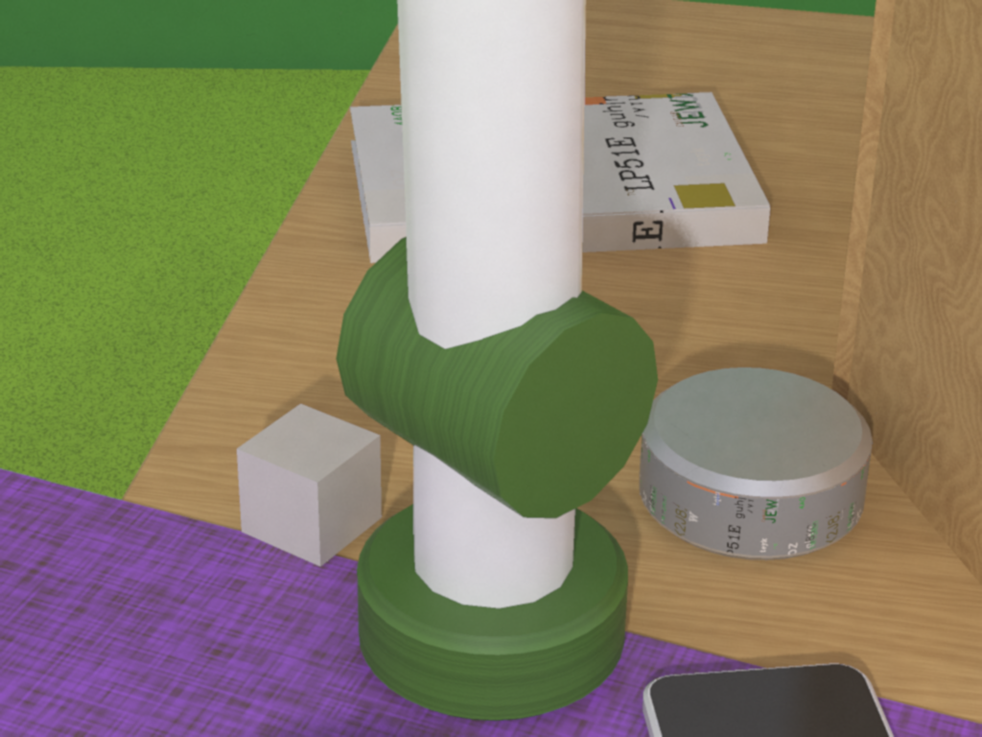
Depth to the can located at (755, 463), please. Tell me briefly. About 766 mm from the camera.
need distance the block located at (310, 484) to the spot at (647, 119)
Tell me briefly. About 371 mm apart.
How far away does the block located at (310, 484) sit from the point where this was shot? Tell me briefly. About 748 mm.
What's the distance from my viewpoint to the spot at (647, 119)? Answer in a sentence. It's roughly 1050 mm from the lens.
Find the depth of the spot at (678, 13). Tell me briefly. Close to 1217 mm.
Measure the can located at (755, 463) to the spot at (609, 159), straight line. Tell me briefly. Looks like 282 mm.
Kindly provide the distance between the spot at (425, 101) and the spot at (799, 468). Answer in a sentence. It's about 234 mm.
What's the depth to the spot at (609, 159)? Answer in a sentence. It's 1011 mm away.
